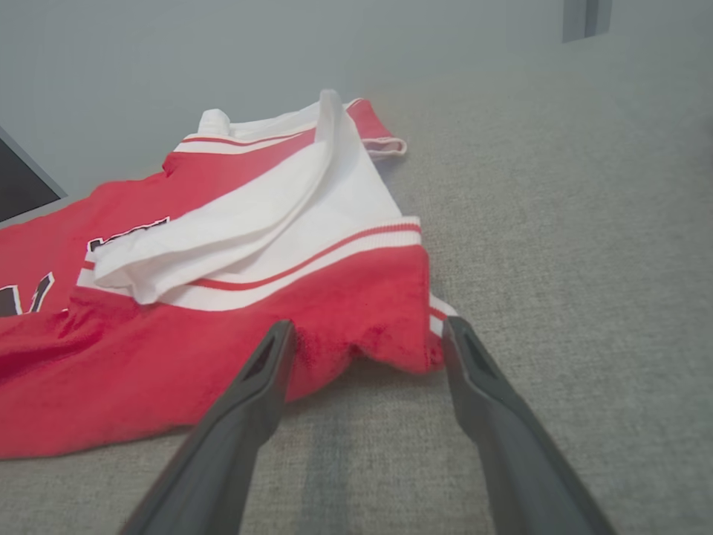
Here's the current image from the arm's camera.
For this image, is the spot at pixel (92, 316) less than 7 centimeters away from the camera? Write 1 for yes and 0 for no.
0

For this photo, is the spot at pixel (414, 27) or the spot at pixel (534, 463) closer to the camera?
The spot at pixel (534, 463).

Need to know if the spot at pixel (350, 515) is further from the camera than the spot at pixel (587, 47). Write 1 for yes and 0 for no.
0

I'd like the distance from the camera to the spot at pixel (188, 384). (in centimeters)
12.3 centimeters.

